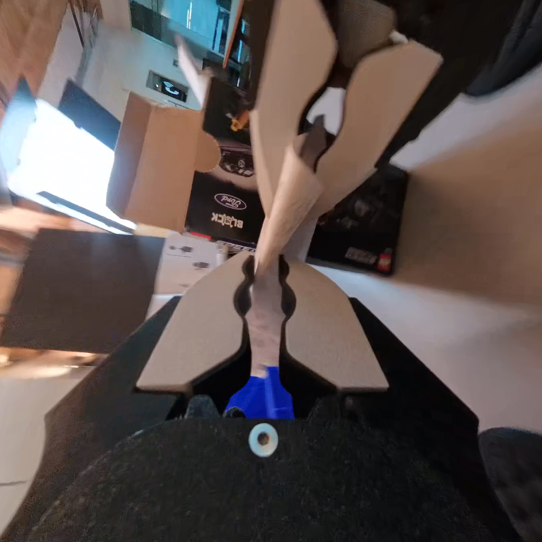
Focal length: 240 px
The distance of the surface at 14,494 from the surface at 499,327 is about 224.3 inches.
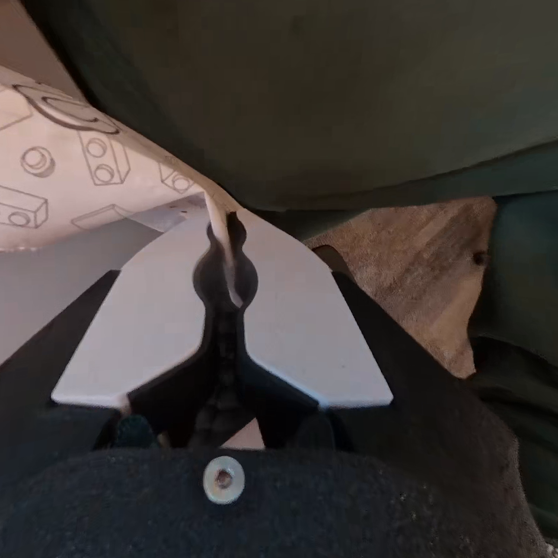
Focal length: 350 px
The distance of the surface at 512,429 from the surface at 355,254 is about 42.3 inches.
